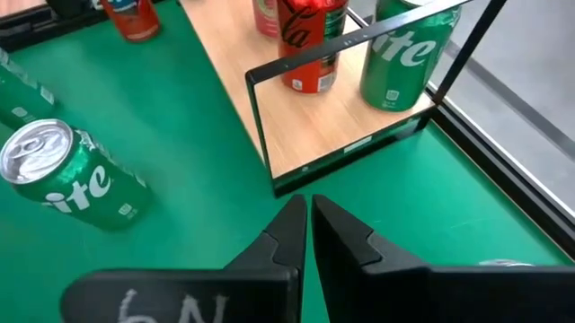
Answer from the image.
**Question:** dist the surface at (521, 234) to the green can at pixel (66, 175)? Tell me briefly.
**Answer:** The distance is about 407 mm.

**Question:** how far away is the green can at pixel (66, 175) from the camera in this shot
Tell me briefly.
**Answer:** Looks like 216 mm.

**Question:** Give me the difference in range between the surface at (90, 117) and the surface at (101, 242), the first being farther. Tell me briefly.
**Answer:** 83 mm.

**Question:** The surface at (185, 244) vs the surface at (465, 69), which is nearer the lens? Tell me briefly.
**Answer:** It's the surface at (185, 244).

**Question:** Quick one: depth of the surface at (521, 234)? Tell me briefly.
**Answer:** Close to 286 mm.

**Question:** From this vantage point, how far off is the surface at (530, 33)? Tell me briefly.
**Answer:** 1597 mm.

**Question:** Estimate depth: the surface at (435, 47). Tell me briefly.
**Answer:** Close to 229 mm.

